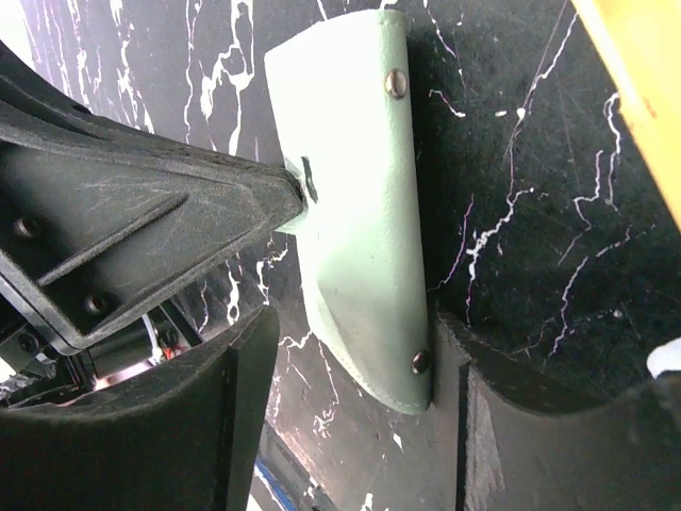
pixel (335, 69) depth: 11.9 cm
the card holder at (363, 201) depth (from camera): 12.8 cm
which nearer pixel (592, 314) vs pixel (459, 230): pixel (592, 314)
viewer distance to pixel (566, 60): 9.6 cm
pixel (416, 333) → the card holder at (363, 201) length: 4.2 cm
